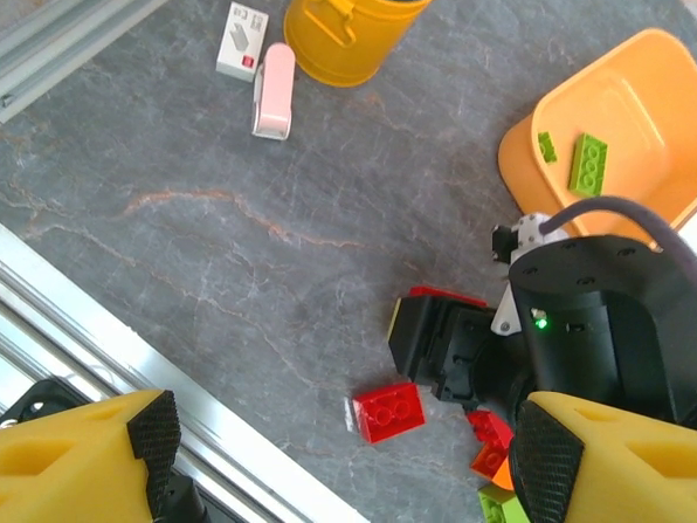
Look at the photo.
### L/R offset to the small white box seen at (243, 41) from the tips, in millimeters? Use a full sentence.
With respect to the gripper tips, the lateral displacement of the small white box seen at (243, 41) is 83 millimeters left.

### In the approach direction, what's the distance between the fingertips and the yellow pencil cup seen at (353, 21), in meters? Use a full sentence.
The along-axis distance from the fingertips to the yellow pencil cup seen at (353, 21) works out to 0.274 meters.

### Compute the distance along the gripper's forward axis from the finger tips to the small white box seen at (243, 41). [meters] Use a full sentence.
Ignoring sideways offset, the small white box seen at (243, 41) is ahead of the fingertips along the tool axis by 0.322 meters.

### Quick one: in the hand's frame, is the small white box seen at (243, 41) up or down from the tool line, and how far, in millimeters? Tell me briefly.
Go 58 millimeters up.

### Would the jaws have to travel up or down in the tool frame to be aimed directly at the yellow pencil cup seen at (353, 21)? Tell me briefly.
It's up in the gripper's frame.

